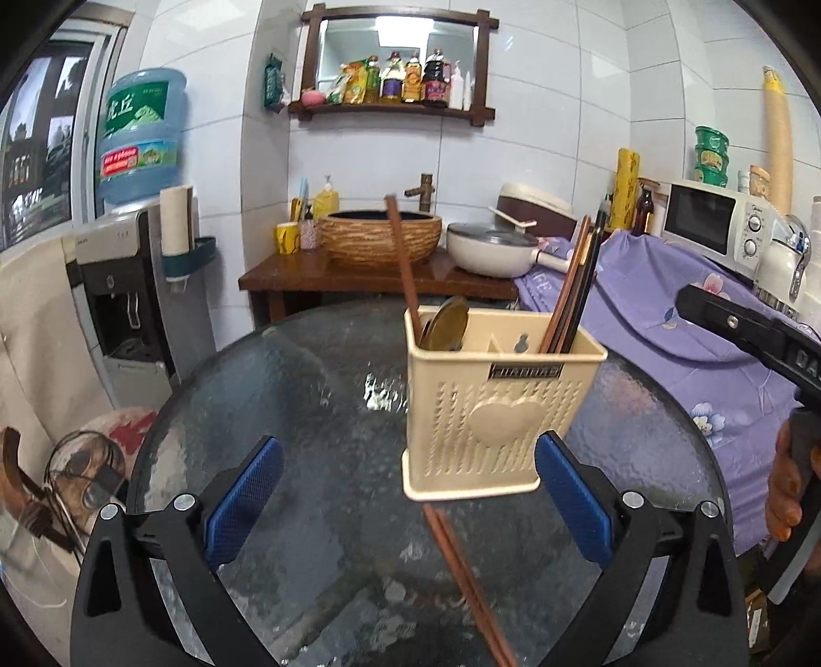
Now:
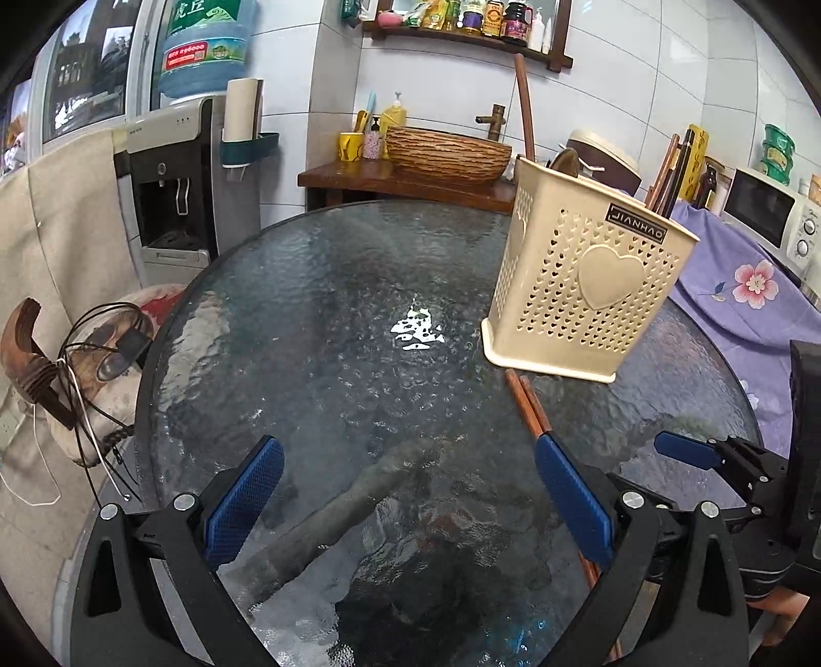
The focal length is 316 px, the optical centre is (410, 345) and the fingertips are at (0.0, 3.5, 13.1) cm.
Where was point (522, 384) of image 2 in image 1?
[438, 516]
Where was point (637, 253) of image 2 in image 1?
[531, 394]
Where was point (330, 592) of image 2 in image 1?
out of view
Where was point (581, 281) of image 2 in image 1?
[475, 432]
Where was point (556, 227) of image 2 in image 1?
[438, 398]
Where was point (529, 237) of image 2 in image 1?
[415, 408]
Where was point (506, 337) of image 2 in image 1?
[418, 480]
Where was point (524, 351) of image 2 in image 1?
[438, 486]
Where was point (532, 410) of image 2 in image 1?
[447, 541]
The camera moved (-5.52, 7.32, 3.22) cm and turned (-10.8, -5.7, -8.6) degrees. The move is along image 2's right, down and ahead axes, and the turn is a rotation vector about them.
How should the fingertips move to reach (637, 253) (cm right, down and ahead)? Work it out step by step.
In image 1: (531, 394)
Lens distortion: too large to triangulate
Estimated depth ≈ 16.9 cm
Right of the camera ≈ 15.6 cm
Down from the camera ≈ -6.3 cm
Offset = (right, down, depth) − fingertips = (15.6, -6.3, 16.9) − (0.0, 3.5, 13.1) = (15.6, -9.8, 3.8) cm
If I closed now, would that point be between the fingertips? no
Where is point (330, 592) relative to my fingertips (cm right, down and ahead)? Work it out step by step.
In image 1: out of view, so can't triangulate
Estimated depth ≈ 11.4 cm
Right of the camera ≈ -3.9 cm
Down from the camera ≈ 12.0 cm
Offset = (right, down, depth) − fingertips = (-3.9, 12.0, 11.4) − (0.0, 3.5, 13.1) = (-3.9, 8.5, -1.7) cm
If I closed now, would that point be between the fingertips? no
